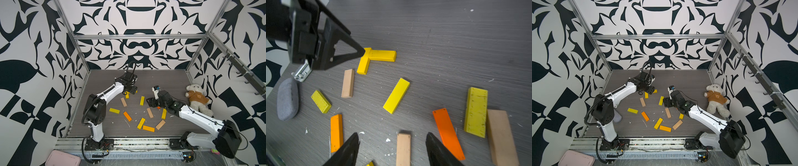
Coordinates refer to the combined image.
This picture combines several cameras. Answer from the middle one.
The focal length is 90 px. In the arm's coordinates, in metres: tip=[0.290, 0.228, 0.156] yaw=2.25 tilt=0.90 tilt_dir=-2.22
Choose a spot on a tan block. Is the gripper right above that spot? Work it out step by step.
Tan block: pixel (403, 148)
Going straight down, the gripper lands at: (412, 130)
Error right in the image ~ -0.021 m
Error up in the image ~ -0.032 m
Image right, in the arm's axes = (cos(yaw), sin(yaw)) = (cos(2.25), sin(2.25)) = (-0.628, 0.778)
Image up, in the arm's axes = (-sin(yaw), cos(yaw)) = (-0.778, -0.628)
Move = error right * image right + error up * image up = -0.021 * (-0.628, 0.778) + (-0.032) * (-0.778, -0.628) = (0.038, 0.004) m
New position = tip + move = (0.290, 0.228) + (0.038, 0.004) = (0.328, 0.232) m
Length of the move = sqrt(0.038**2 + 0.004**2) = 0.038 m
Lined up (within 0.02 m)? 0.038 >= 0.02, so no
